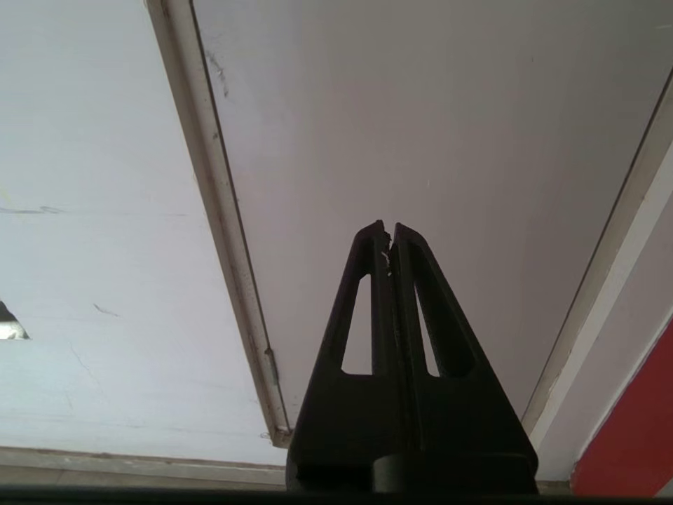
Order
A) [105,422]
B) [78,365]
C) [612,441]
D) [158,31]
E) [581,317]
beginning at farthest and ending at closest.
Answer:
[105,422] > [78,365] > [612,441] > [581,317] > [158,31]

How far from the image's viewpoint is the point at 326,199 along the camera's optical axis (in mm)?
616

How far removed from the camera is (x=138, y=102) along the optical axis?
522mm

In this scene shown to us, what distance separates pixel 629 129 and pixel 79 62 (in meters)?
0.616

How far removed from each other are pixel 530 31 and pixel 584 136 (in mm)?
143

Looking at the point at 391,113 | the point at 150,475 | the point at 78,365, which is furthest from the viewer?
the point at 150,475

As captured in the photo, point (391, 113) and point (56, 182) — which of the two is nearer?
point (391, 113)

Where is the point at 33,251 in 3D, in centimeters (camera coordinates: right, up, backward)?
(-45.5, 0.2, -69.3)

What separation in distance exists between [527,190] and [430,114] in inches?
6.51

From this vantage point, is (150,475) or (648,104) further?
(150,475)

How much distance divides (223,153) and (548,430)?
2.610ft

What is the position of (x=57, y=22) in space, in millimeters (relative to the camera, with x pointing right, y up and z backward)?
(-286, 235, -475)

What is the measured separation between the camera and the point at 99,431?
3.493 feet

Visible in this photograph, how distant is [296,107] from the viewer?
1.759 ft

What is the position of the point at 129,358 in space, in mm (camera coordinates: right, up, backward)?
(-385, -197, -853)

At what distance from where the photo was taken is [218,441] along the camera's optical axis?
104.1 cm

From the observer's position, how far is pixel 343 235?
0.651 m

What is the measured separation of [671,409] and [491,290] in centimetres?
30.0

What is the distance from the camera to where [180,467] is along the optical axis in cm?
112.1

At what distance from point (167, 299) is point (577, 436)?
0.815 metres

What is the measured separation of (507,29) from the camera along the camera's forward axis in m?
0.460

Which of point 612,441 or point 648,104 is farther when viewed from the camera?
point 612,441

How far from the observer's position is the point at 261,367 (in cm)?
87.6
